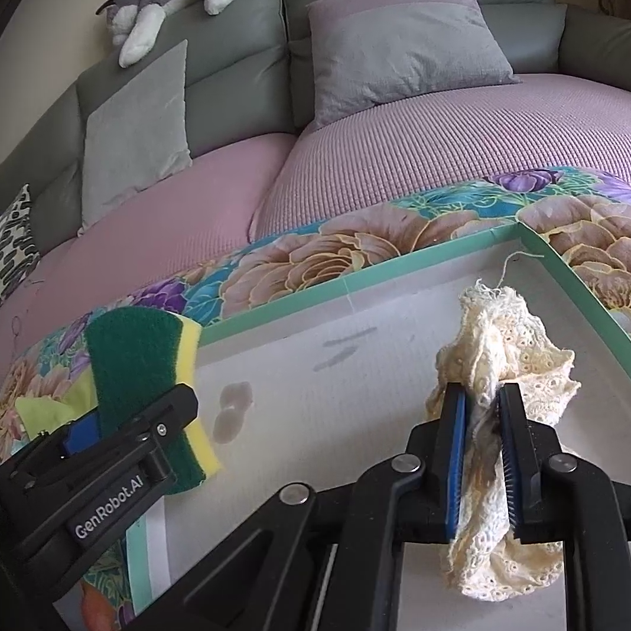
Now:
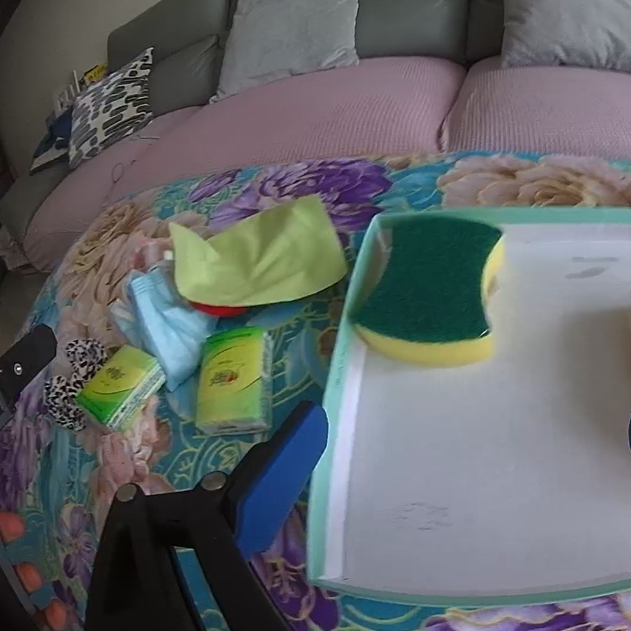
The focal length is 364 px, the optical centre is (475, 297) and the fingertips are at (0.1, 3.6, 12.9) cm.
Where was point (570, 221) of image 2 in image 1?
[322, 300]
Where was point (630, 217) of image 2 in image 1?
[389, 271]
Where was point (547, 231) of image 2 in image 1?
[301, 319]
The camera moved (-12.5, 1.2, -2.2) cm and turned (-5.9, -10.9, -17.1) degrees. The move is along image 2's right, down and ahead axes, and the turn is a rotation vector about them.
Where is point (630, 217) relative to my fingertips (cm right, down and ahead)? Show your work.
Match in image 1: (389, 271)
Lens distortion: too large to triangulate
Depth ≈ 25.1 cm
Right of the camera ≈ 11.7 cm
Down from the camera ≈ -6.0 cm
From the fingertips = (right, down, depth) - fingertips = (11.7, -6.0, 25.1) - (0.1, 3.6, 12.9) = (11.6, -9.6, 12.2) cm
If I closed now, would that point be between the fingertips? no
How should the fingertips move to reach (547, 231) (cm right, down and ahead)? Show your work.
Match in image 1: (301, 319)
Lens distortion: too large to triangulate
Depth ≈ 26.0 cm
Right of the camera ≈ 5.3 cm
Down from the camera ≈ -4.8 cm
From the fingertips = (right, down, depth) - fingertips = (5.3, -4.8, 26.0) - (0.1, 3.6, 12.9) = (5.2, -8.4, 13.1) cm
If I closed now, would that point be between the fingertips? no
